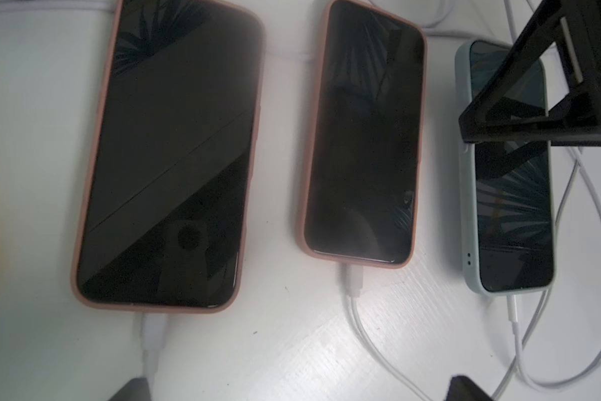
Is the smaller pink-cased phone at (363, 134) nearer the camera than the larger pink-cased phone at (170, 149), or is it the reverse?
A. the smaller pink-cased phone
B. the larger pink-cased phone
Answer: B.
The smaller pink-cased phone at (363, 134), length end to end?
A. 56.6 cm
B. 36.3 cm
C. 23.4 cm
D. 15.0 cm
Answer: D.
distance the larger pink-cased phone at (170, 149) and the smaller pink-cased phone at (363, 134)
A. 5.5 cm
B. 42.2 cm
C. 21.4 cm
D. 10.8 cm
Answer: D.
